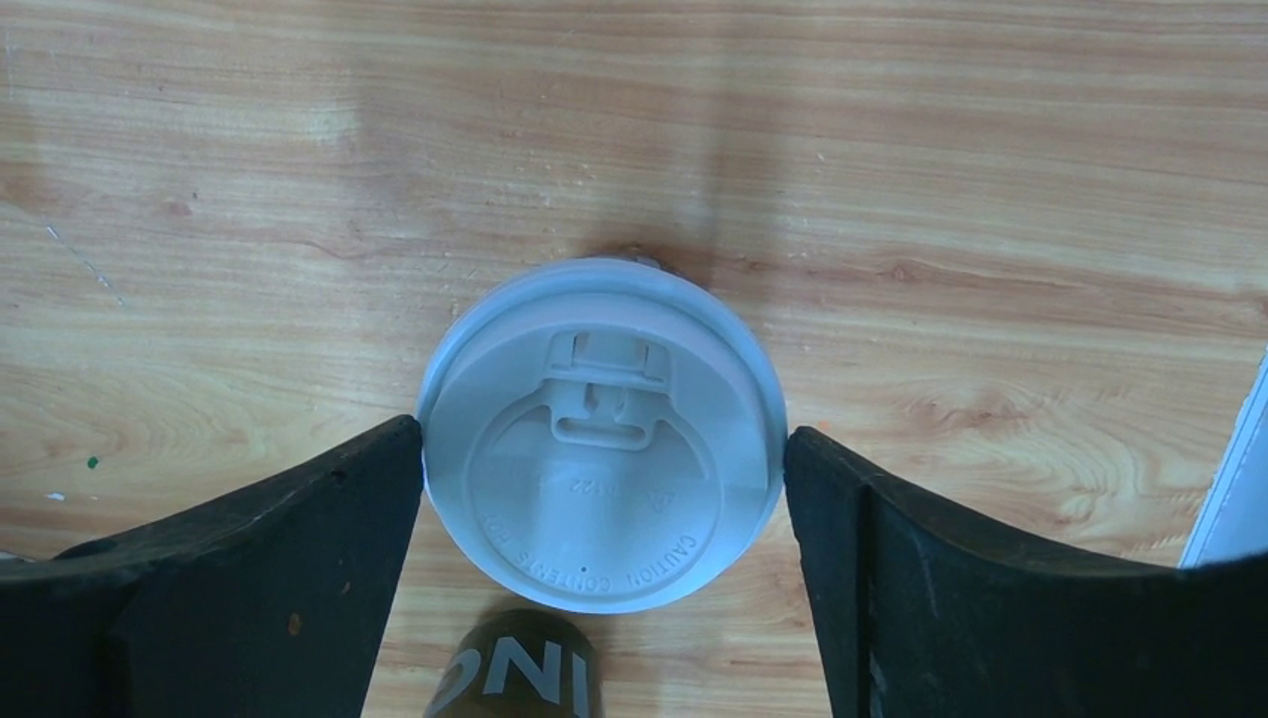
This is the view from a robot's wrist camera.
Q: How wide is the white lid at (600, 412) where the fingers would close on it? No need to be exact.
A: approx. 3 inches
